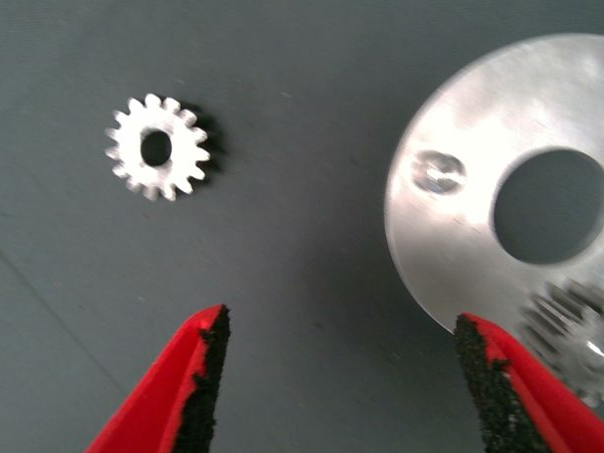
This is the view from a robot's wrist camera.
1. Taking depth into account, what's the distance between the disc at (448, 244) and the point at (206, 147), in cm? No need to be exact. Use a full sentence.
As the crow flies, the disc at (448, 244) to the point at (206, 147) is 11 cm.
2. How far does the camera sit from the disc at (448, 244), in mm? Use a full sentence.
From the lens, the disc at (448, 244) is about 167 mm away.
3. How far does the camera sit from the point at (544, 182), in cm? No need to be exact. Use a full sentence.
The point at (544, 182) has a depth from the camera of 16 cm.
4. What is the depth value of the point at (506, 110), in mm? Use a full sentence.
From the viewpoint of this photo, the point at (506, 110) is 153 mm away.
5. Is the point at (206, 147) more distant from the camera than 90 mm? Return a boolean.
true
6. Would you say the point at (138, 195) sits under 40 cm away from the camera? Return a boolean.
true
